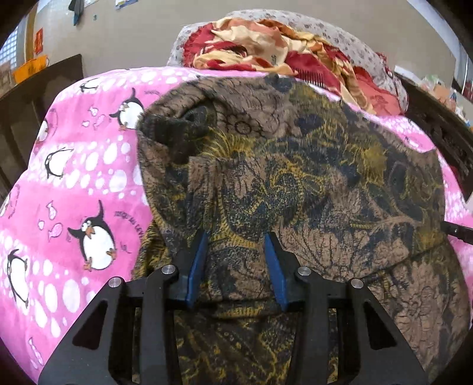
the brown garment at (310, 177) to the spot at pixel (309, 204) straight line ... 2.5 cm
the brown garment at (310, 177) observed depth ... 14.2 cm
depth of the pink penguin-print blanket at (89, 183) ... 13.1 cm
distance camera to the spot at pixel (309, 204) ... 13.0 cm
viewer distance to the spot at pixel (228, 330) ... 8.3 cm
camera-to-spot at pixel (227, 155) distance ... 15.0 cm
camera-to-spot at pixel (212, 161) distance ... 14.1 cm
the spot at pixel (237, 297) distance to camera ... 9.4 cm
